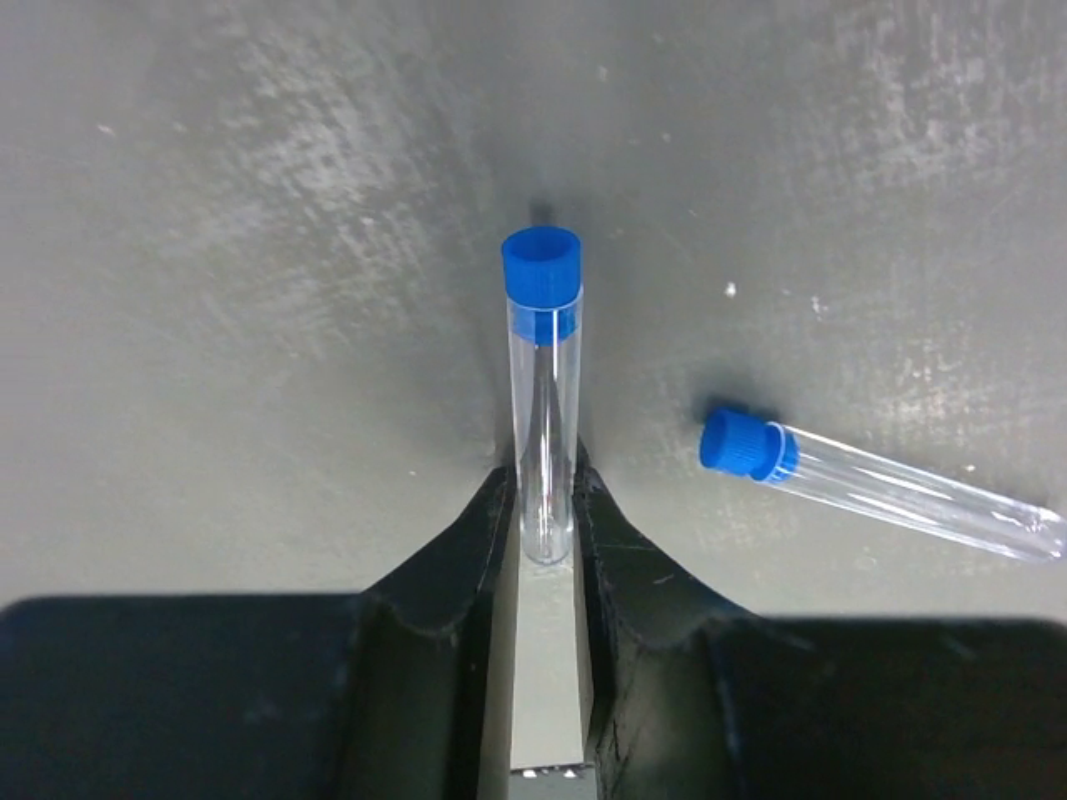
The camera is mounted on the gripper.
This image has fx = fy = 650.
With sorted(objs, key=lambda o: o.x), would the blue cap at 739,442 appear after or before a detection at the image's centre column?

After

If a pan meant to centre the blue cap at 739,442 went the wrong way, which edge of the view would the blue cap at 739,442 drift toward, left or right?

Right

